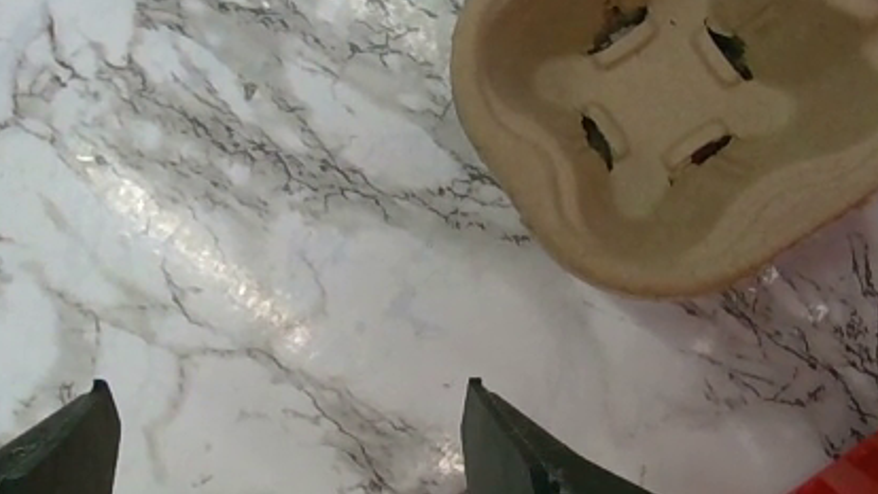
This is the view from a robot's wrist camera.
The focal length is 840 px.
Is the brown cup carrier at (705, 60) to the gripper's left or to its right?
Right, I think.

Is the brown cup carrier at (705, 60) beyond where the jaws end up after a 200mm advance along their pointing direction? (yes/no)
No.

